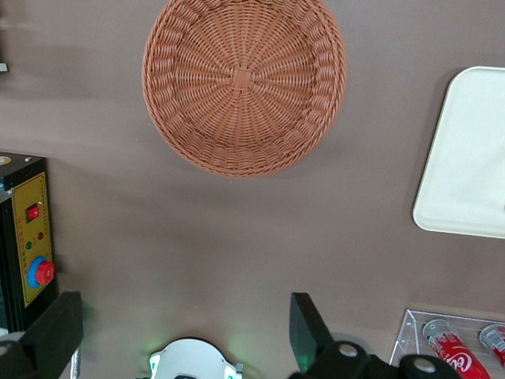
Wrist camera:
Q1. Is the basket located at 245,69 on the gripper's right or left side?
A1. Right.

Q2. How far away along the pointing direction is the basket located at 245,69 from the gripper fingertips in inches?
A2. 16.2 inches.

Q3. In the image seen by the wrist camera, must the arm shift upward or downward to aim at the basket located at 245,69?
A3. Up.

